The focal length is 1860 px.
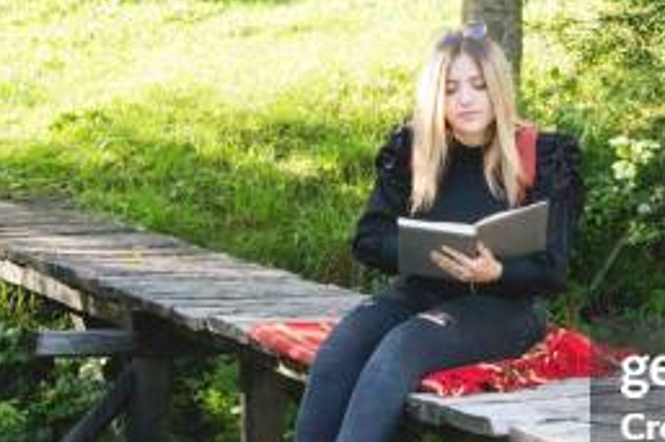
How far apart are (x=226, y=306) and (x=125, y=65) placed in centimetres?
669

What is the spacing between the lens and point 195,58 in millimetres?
13247

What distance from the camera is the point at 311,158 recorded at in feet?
34.5

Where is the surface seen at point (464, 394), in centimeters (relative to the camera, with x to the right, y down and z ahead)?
(36, 48, 513)

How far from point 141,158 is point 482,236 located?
5.48 meters

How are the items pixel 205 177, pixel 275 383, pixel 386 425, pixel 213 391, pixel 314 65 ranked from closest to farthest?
pixel 386 425
pixel 275 383
pixel 213 391
pixel 205 177
pixel 314 65

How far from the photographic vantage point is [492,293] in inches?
216

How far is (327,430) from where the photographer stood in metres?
5.38

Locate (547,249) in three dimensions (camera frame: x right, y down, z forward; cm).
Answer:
(62, 8, 539)

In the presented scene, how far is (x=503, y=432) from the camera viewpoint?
15.4 ft

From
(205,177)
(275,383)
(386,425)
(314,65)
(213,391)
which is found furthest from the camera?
(314,65)

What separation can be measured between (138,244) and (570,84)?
10.5ft

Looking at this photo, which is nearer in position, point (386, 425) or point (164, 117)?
point (386, 425)

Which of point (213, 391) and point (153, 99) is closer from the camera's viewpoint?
point (213, 391)

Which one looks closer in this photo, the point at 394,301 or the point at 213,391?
the point at 394,301

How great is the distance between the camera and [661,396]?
197 inches

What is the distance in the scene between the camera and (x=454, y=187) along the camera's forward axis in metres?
5.60

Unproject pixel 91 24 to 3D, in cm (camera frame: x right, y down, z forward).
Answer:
(-187, -153, 1464)

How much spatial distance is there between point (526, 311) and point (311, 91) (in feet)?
21.2

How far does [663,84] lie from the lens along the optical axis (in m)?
9.13

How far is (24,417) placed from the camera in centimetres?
757

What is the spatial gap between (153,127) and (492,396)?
247 inches

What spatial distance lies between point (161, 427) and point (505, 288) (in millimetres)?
2212
